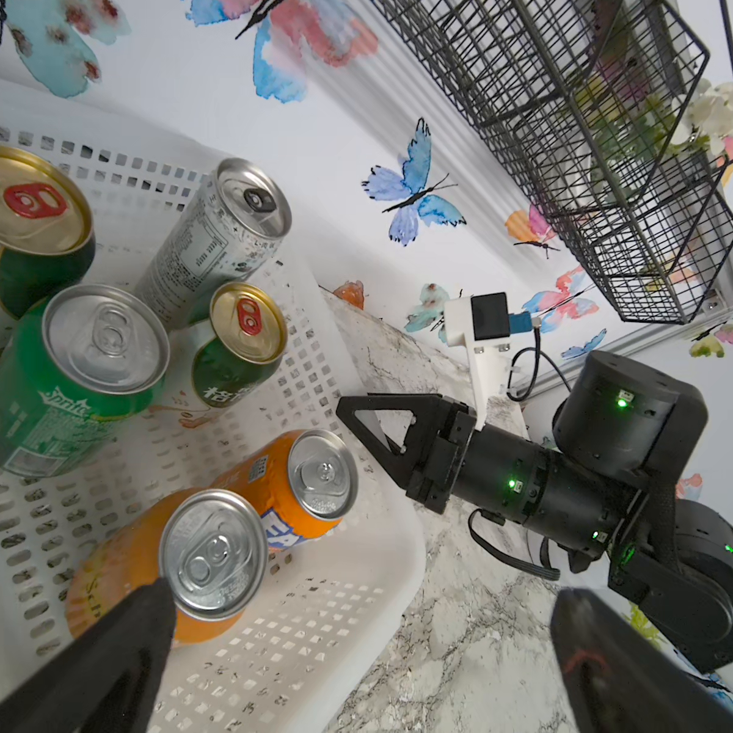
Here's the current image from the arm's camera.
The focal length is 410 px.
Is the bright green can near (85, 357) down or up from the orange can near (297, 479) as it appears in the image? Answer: Up
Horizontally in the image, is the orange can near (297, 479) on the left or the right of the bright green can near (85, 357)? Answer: Right
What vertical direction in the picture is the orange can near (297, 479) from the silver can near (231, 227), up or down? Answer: Down
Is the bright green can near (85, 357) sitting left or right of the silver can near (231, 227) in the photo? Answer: Left
